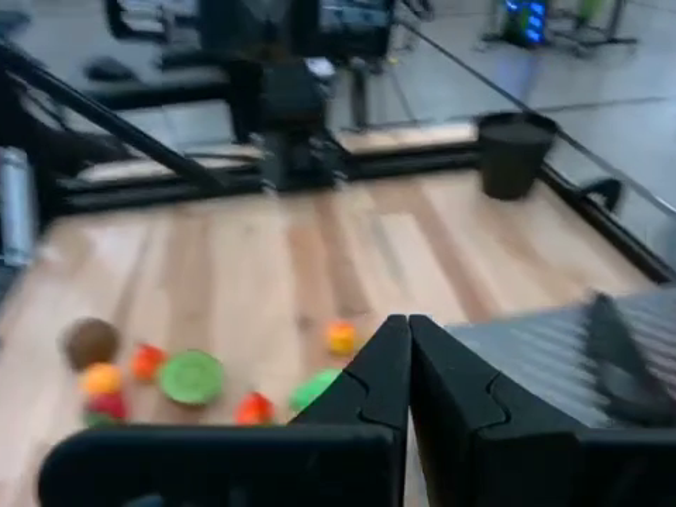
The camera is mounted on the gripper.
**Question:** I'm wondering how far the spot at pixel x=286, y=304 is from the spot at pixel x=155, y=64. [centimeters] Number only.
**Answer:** 82.2

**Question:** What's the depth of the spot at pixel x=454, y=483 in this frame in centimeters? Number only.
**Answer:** 6.7

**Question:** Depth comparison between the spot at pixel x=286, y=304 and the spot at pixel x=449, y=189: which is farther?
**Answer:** spot at pixel x=449, y=189

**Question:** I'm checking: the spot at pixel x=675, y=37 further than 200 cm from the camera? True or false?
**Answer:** True

